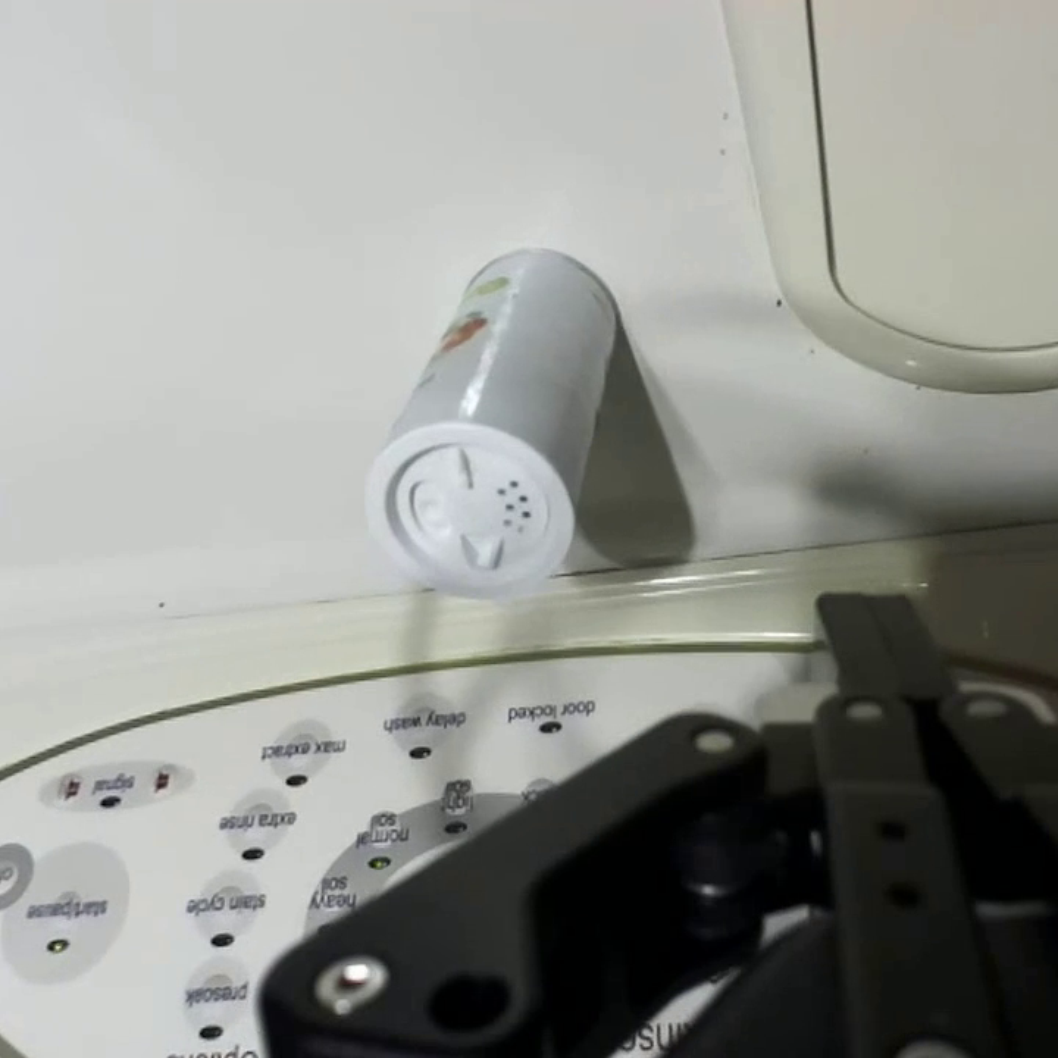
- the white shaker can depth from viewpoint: 20.5 cm
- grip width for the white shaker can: 3.6 cm
